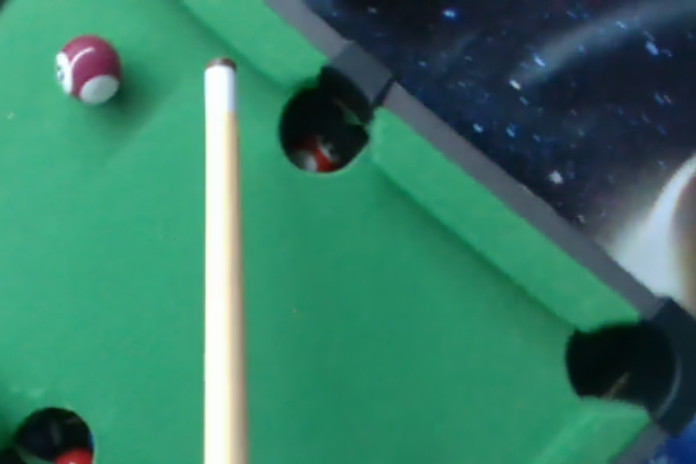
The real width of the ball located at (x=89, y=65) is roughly 2.3 cm.
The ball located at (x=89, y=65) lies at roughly 28.7 cm from the camera.
